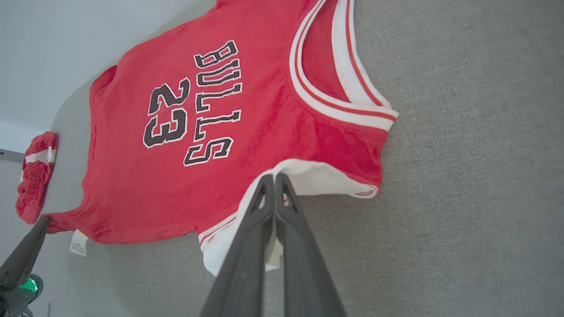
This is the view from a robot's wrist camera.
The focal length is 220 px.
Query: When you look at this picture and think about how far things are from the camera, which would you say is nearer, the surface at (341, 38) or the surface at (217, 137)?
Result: surface at (341, 38)
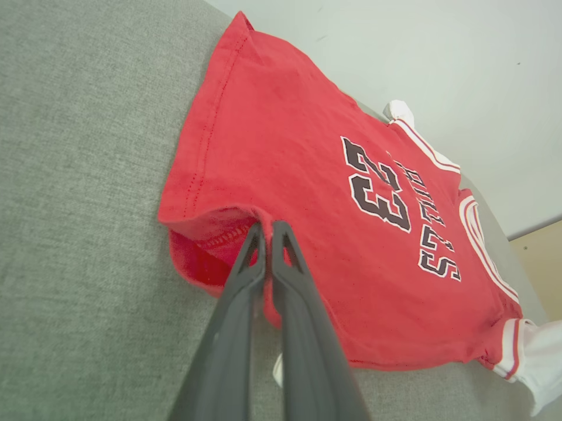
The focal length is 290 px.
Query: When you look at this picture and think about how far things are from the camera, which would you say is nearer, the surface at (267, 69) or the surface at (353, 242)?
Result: surface at (353, 242)
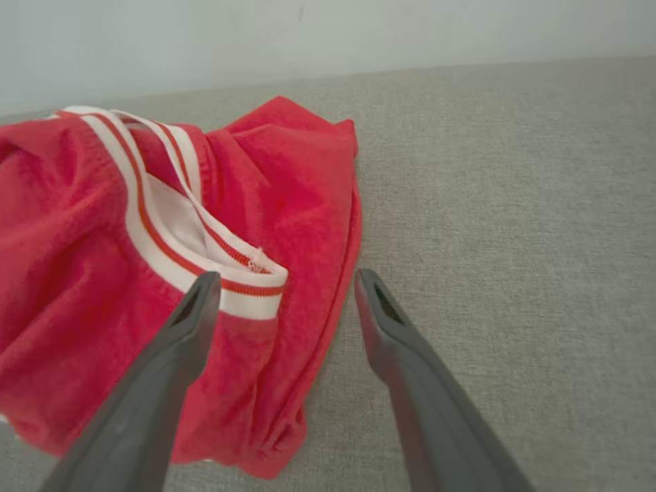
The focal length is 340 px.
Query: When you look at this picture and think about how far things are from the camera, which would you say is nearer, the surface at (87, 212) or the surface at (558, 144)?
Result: surface at (87, 212)
